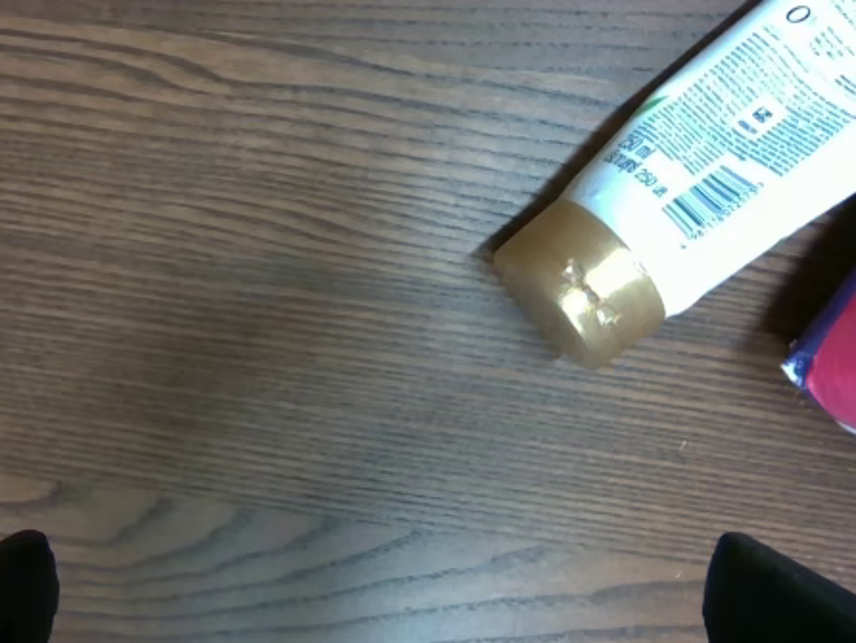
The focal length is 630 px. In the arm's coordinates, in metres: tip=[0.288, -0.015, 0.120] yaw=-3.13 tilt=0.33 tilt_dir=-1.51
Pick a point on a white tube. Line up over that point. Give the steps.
White tube: at (832, 83)
Going straight down, the gripper lands at: (374, 394)
Offset right in the picture ≈ 0.127 m
Offset up in the picture ≈ 0.098 m
Picture right, in the arm's axes = (cos(yaw), sin(yaw)) = (cos(-3.13), sin(-3.13)) = (-1.000, -0.012)
Picture up, in the arm's axes = (-sin(yaw), cos(yaw)) = (0.012, -1.000)
Move = offset right × picture right + offset up × picture up = 0.127 × (-1.000, -0.012) + 0.098 × (0.012, -1.000) = (-0.126, -0.100) m
Target = tip + move = (0.288, -0.015) + (-0.126, -0.100) = (0.162, -0.115) m
Distance to move = √((-0.126)² + (-0.100)²) = 0.161 m
Already lined up (within 0.02 m)? 0.161 ≥ 0.02, so no
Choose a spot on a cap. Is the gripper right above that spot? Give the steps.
Cap: at (574, 277)
Going straight down, the gripper lands at: (374, 394)
Offset right in the picture ≈ 0.055 m
Offset up in the picture ≈ 0.043 m
Picture right, in the arm's axes = (cos(yaw), sin(yaw)) = (cos(-3.13), sin(-3.13)) = (-1.000, -0.012)
Picture up, in the arm's axes = (-sin(yaw), cos(yaw)) = (0.012, -1.000)
Move = offset right × picture right + offset up × picture up = 0.055 × (-1.000, -0.012) + 0.043 × (0.012, -1.000) = (-0.054, -0.044) m
Target = tip + move = (0.288, -0.015) + (-0.054, -0.044) = (0.234, -0.059) m
Distance to move = √((-0.054)² + (-0.044)²) = 0.070 m
Lined up (within 0.02 m)? 0.070 ≥ 0.02, so no
